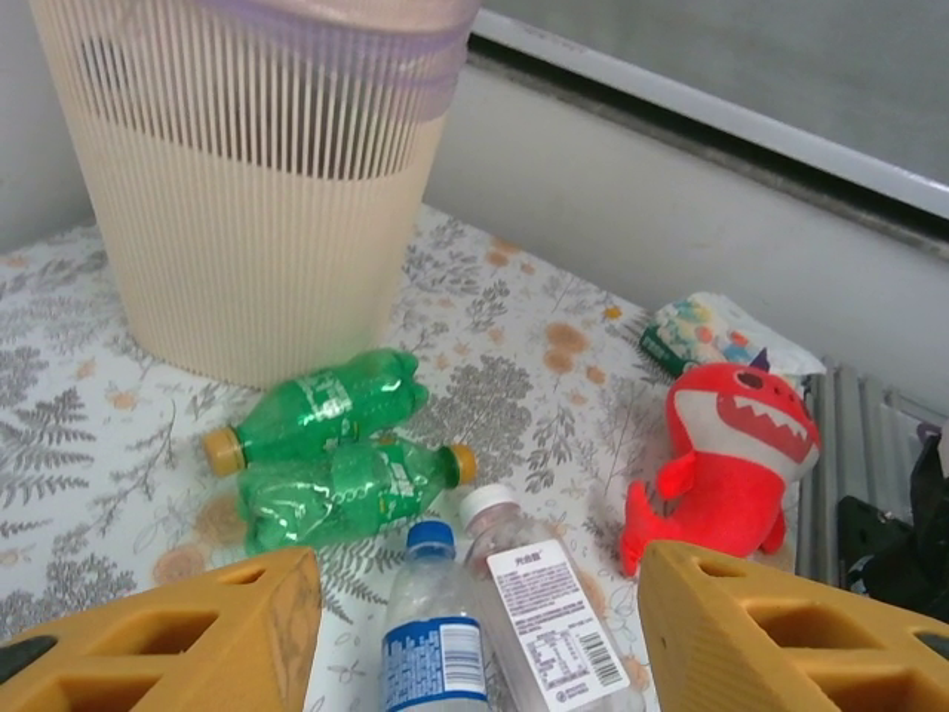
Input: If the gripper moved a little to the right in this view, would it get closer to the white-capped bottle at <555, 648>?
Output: Yes.
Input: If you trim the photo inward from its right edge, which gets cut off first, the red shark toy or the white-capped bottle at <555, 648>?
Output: The red shark toy.
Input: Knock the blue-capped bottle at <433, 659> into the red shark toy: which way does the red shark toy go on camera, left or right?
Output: Right.
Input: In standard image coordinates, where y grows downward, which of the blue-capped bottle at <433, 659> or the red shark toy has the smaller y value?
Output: The red shark toy.
